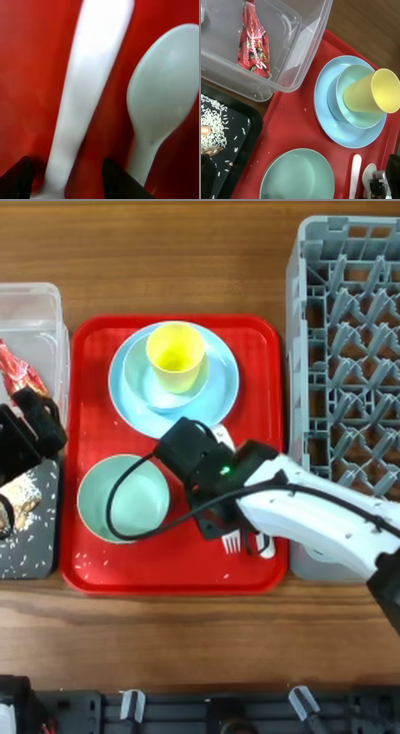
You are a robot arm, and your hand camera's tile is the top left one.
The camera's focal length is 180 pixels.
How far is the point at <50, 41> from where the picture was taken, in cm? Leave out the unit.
8.3
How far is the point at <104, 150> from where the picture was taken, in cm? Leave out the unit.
10.4
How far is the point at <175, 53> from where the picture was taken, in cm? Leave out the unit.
9.4
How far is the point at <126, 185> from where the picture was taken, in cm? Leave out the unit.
6.6
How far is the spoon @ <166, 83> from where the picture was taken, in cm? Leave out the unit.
9.7
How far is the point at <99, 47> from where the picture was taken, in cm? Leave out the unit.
8.3
